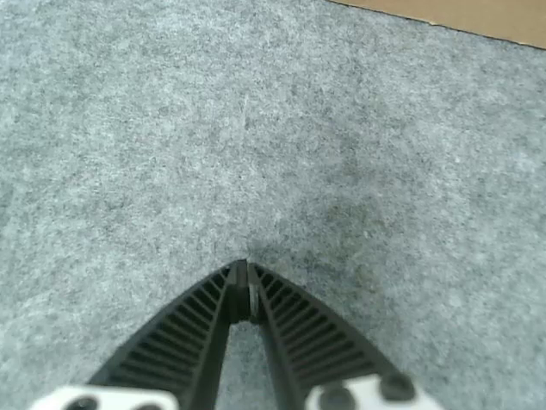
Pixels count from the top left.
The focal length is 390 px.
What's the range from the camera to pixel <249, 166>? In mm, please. The camera is 166 millimeters from pixel <249, 166>.
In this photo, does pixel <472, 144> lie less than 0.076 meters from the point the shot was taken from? Nope.
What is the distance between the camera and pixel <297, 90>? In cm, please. I'd say 18.0 centimeters.
